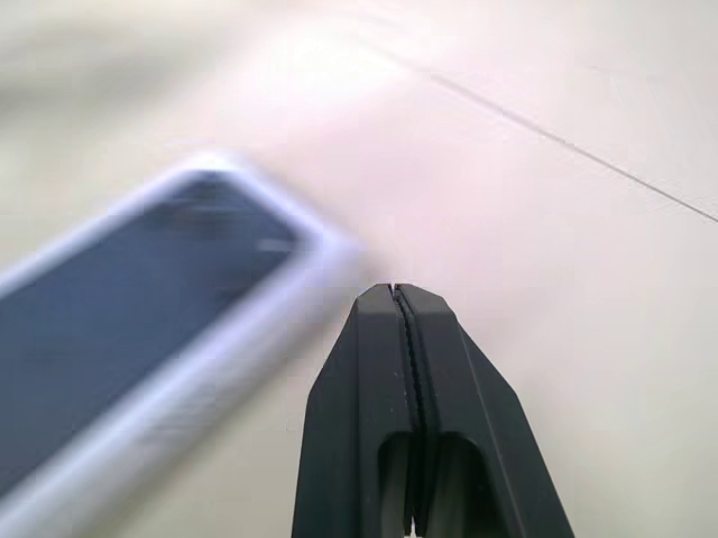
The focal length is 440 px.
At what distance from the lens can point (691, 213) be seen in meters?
0.209

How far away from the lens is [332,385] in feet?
0.216

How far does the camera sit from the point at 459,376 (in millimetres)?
66

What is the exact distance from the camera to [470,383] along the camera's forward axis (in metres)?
0.065

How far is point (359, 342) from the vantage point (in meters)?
0.070

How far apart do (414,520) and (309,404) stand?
0.024 m

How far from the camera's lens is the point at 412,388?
65 mm

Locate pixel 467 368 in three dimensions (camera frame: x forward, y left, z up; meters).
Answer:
(0.068, -0.017, -0.015)

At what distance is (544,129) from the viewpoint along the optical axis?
9.84 inches

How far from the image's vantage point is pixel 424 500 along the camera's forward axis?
0.209ft

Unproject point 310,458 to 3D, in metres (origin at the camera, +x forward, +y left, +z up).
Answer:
(0.058, 0.006, -0.025)

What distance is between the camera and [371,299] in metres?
0.083

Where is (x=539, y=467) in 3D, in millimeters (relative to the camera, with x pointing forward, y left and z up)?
(57, -24, -26)
